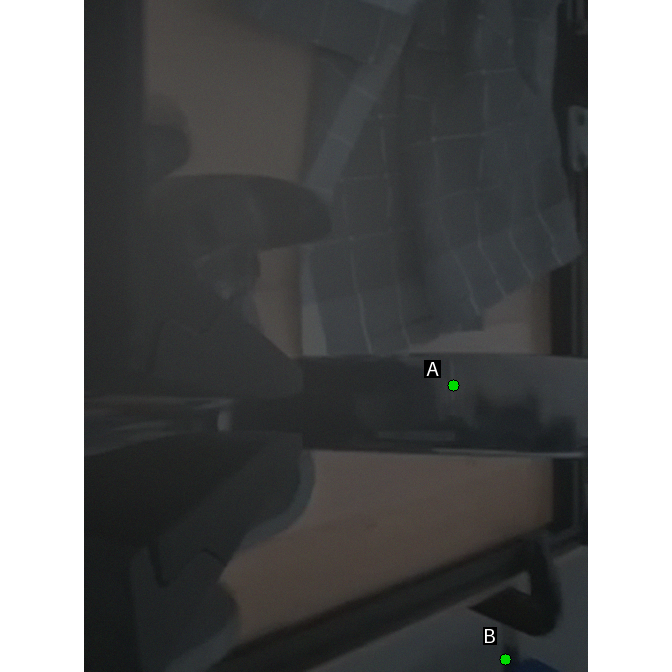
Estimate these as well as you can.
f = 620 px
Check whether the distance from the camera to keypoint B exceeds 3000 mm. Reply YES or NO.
NO.
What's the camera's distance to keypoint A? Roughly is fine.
About 113 mm.
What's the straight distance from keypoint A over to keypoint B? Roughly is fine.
About 1960 mm.
